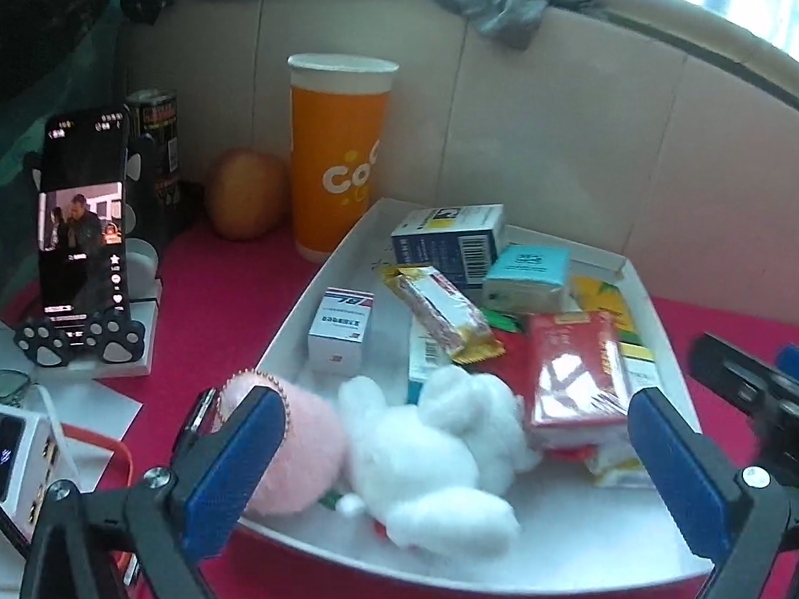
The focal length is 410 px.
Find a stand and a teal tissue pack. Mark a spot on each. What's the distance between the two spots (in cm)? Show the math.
Stand: at (141, 337), depth ~ 19.2 cm
Teal tissue pack: at (525, 278), depth ~ 24.6 cm
Offset in the image plane ~ 23.4 cm
Depth offset = 24.6 - 19.2 = 5.4 cm
Distance = sqrt(offset in the image plane**2 + depth offset**2) = sqrt(23.4**2 + 5.4**2) = 24.0 cm
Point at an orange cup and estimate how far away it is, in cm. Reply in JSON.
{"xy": [338, 165], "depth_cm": 29.1}
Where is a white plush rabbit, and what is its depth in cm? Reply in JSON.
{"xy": [435, 458], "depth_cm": 15.9}
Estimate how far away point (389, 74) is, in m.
0.27
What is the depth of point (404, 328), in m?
0.29
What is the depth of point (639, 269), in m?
0.40
